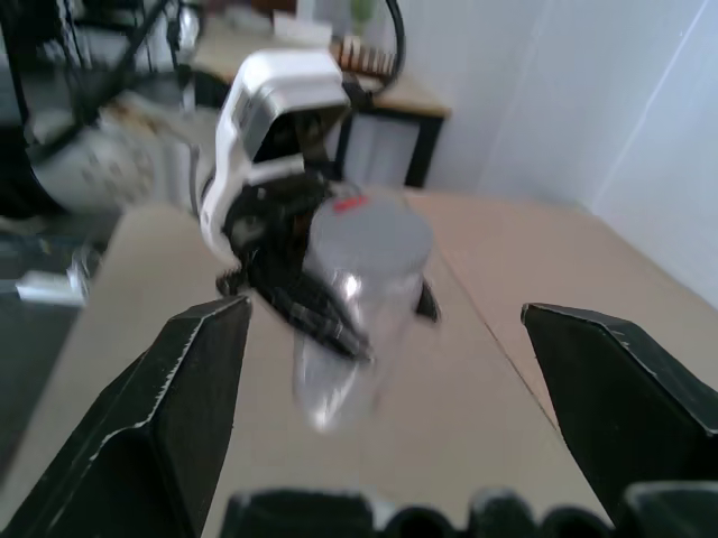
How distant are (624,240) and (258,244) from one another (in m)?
0.796

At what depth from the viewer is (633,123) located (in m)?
0.785

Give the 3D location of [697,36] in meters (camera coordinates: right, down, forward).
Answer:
(0.542, -0.367, 0.697)

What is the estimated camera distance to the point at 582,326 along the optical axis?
0.262ft

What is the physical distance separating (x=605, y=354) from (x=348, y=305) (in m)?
0.101

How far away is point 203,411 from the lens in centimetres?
7.3

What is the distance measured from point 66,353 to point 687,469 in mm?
377

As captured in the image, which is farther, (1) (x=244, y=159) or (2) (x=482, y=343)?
(2) (x=482, y=343)

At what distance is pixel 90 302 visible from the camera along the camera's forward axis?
0.347 metres

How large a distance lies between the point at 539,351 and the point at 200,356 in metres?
0.070

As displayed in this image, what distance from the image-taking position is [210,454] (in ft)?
0.247

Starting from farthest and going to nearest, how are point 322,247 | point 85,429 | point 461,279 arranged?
point 461,279, point 322,247, point 85,429

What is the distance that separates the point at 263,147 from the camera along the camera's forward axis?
0.645 ft

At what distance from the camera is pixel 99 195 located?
0.312 metres

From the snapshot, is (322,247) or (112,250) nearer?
(322,247)

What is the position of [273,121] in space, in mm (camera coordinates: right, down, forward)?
(-33, -60, 180)

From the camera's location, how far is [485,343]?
0.459 metres
